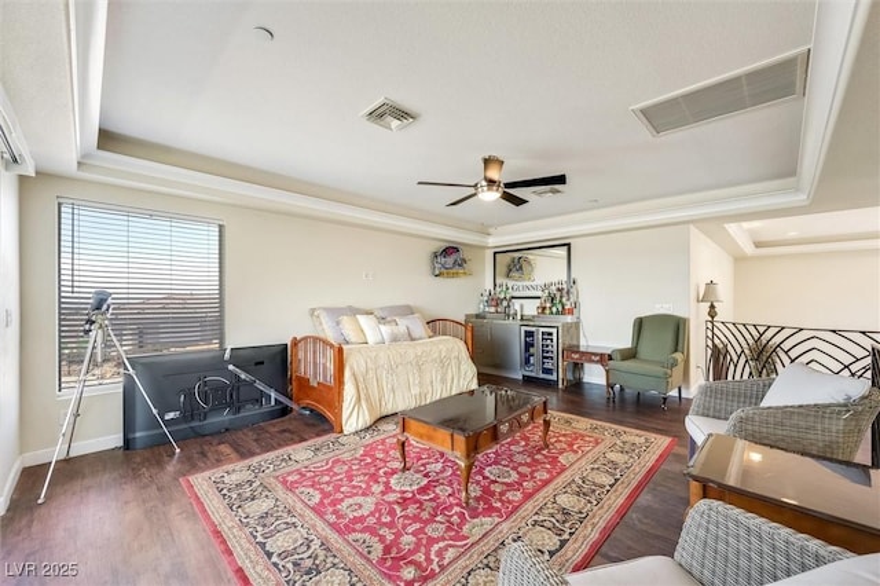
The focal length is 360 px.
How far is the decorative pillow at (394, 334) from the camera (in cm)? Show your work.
Endpoints: (380, 333), (408, 330)
Actual span ≈ 33.8 cm
Apparent span = √((408 - 380)² + (333 - 330)²) = 28 px
Depth = focal length · actual span / apparent span = 360 · 33.8 / 28 = 434.6 cm
